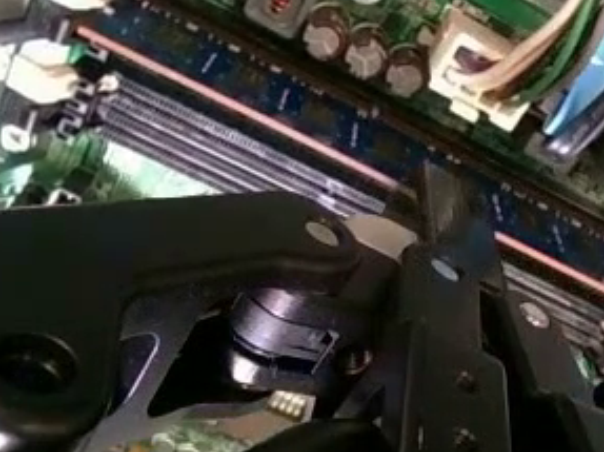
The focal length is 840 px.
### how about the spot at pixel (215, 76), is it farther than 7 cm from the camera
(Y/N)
Y.

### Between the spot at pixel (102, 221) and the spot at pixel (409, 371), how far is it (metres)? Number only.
0.037

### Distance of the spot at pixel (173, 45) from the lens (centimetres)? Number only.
15.4

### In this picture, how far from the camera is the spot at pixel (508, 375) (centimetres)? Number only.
10.9

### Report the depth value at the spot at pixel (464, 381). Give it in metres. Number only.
0.090

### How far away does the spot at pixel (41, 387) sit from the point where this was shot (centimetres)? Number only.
7.3

